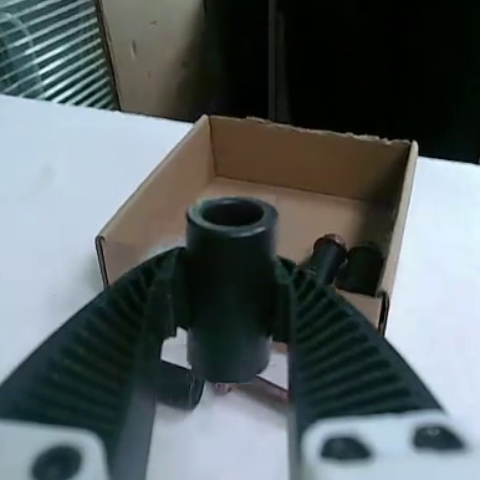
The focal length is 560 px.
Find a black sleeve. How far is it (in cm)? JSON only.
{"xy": [233, 261], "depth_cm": 12.7}
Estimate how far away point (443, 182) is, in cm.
42.5
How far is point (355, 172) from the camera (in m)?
0.39
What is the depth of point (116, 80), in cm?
115.5
